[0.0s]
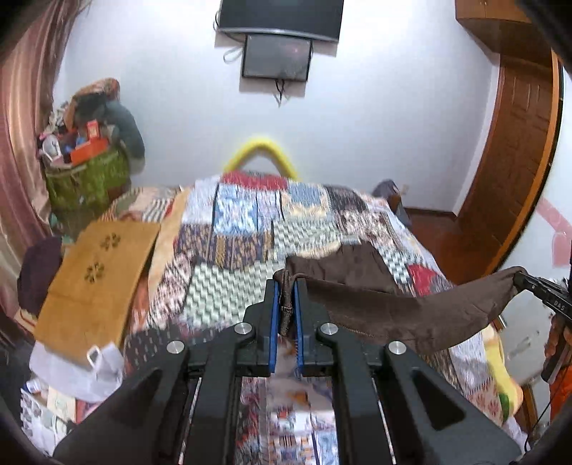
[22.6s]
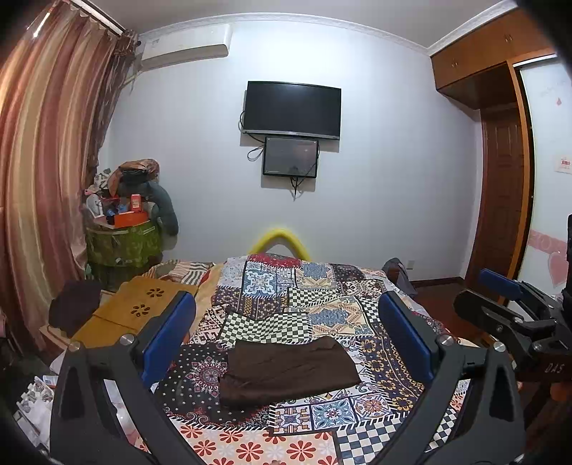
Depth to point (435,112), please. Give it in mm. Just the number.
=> 1547
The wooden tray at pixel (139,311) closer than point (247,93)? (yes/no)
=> Yes
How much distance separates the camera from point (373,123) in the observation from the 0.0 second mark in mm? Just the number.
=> 1367
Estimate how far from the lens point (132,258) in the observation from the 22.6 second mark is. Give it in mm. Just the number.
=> 1237
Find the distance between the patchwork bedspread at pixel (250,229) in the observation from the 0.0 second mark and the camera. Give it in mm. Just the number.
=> 632
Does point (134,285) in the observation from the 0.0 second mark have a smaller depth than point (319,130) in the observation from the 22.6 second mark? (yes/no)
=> Yes
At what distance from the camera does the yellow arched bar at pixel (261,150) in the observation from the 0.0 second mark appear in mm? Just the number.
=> 1399
